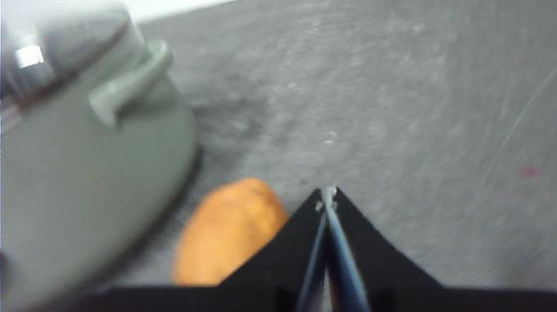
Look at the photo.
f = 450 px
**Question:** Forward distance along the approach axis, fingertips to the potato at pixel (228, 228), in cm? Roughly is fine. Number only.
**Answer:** 10

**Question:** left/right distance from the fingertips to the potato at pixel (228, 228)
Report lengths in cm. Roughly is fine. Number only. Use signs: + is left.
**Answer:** 5

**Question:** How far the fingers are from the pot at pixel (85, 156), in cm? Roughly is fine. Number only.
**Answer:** 22

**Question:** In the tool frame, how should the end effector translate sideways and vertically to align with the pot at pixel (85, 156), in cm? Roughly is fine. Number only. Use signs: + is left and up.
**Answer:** (16, -6)

